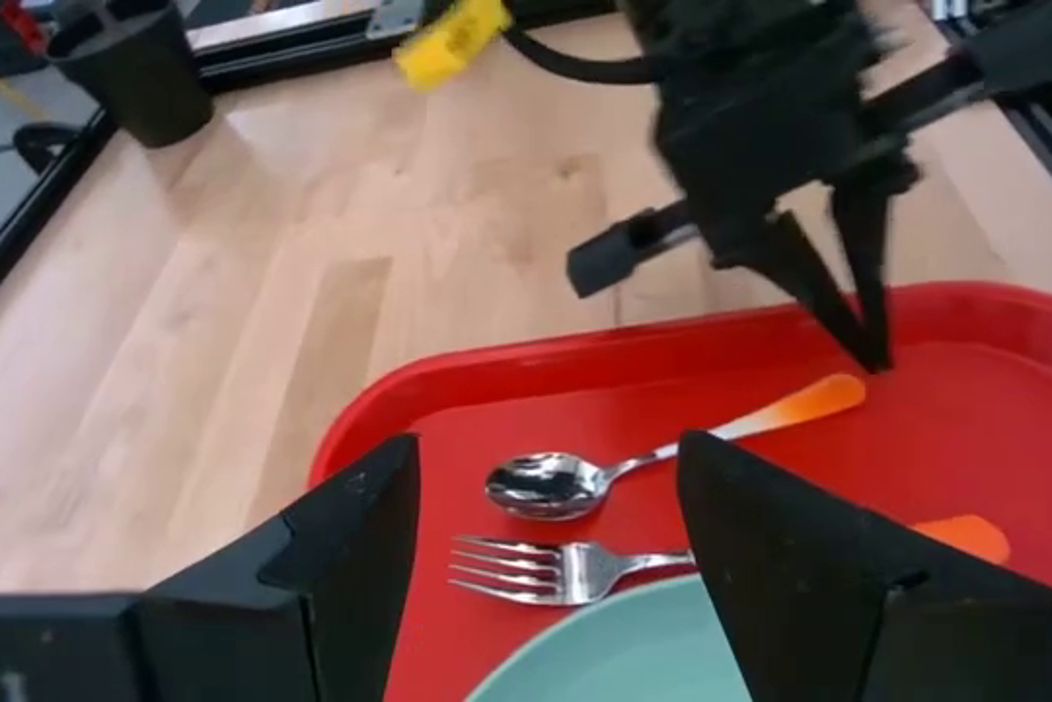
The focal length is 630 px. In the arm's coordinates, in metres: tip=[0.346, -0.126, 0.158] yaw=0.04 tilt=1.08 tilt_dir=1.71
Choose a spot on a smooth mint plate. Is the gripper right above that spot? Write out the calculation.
Smooth mint plate: at (643, 654)
Spot straight below the gripper: (599, 687)
Error right in the image ≈ 0.016 m
Error up in the image ≈ 0.009 m
Image right, in the arm's axes = (cos(yaw), sin(yaw)) = (cos(0.04), sin(0.04)) = (0.999, 0.040)
Image up, in the arm's axes = (-sin(yaw), cos(yaw)) = (-0.040, 0.999)
Move = error right · image right + error up · image up = 0.016 · (0.999, 0.040) + 0.009 · (-0.040, 0.999) = (0.016, 0.010) m
Target = tip + move = (0.346, -0.126) + (0.016, 0.010) = (0.362, -0.116) m
Length of the move = √(0.016² + 0.010²) = 0.019 m
Lined up (within 0.02 m)? 0.019 < 0.02, so yes
